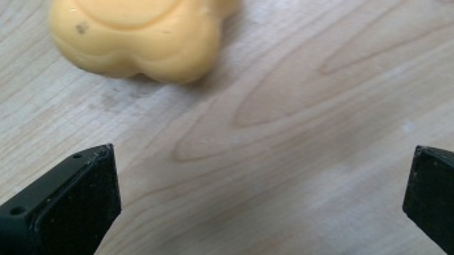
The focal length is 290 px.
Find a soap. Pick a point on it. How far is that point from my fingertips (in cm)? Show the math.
Where the fingertips would meet: at (256, 155), depth ≈ 11.2 cm
Soap: at (142, 31), depth ≈ 7.9 cm
Ahead = object depth - fingertip depth = 7.9 - 11.2 = -3.3 cm
Right of the fingertips ≈ -3.4 cm
Down from the fingertips ≈ -3.5 cm
Straight-line distance = √(ahead² + right² + down²) = √((-3.3)² + (-3.4)² + (-3.5)²) = 5.9 cm
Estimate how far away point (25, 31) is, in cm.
11.3
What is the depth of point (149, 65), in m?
0.09
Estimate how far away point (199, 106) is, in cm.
11.3
